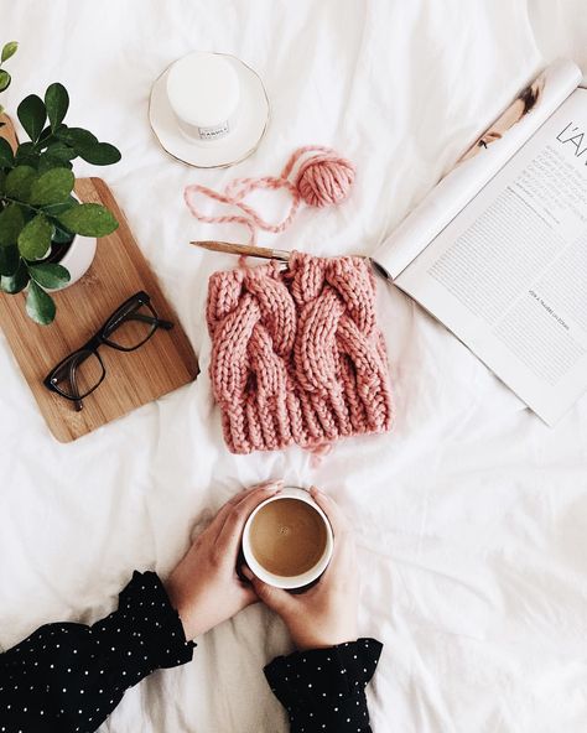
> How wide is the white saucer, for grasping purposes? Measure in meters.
0.12 m
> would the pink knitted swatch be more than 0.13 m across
yes
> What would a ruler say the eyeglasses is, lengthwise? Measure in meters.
0.13 m
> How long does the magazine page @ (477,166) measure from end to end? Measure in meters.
0.30 m
